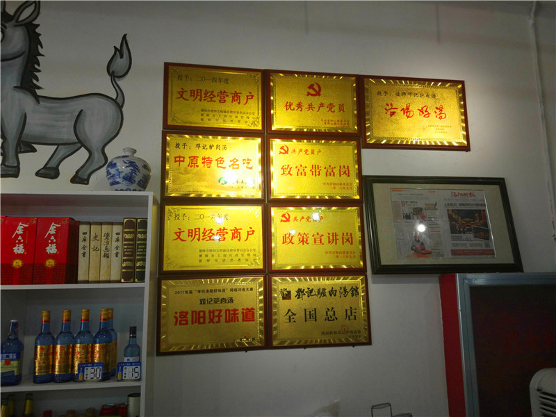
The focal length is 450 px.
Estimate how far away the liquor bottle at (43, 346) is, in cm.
176.1
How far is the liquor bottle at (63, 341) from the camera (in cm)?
177.3
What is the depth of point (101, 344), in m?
1.761
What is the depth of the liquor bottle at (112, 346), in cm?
187.2
